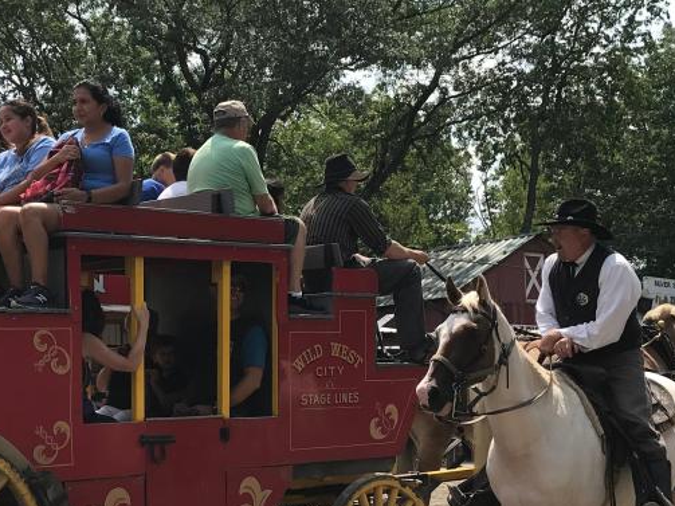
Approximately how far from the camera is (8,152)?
7.23 metres

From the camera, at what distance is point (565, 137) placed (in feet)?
119

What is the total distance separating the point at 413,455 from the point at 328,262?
2.07 metres

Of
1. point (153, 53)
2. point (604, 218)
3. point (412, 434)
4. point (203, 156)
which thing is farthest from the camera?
point (604, 218)

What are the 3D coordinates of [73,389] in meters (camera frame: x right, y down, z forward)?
(-1.33, 0.68, 6.16)

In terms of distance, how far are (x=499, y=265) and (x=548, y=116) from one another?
24.4ft

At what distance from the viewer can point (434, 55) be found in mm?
34674

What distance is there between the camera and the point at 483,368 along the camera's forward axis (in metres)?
5.97

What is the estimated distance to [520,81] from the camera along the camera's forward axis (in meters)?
35.9

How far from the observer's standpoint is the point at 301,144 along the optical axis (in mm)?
41667

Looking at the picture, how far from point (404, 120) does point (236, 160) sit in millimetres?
28766

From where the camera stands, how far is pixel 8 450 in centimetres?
578

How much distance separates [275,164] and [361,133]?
2.62m

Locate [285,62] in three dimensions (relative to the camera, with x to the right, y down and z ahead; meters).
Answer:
(-1.24, -4.33, 29.36)

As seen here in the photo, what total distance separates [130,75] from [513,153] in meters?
12.6

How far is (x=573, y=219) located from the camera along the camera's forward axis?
6.61 m

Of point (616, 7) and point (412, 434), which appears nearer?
point (412, 434)

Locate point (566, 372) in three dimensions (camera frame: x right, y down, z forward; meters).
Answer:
(1.21, 0.64, 6.74)

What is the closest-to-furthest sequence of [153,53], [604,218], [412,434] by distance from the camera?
[412,434], [153,53], [604,218]

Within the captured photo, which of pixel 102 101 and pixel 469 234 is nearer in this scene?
pixel 102 101

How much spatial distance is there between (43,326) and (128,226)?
2.51 feet

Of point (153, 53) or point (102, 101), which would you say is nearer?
point (102, 101)

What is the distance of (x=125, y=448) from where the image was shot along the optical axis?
6.38 m
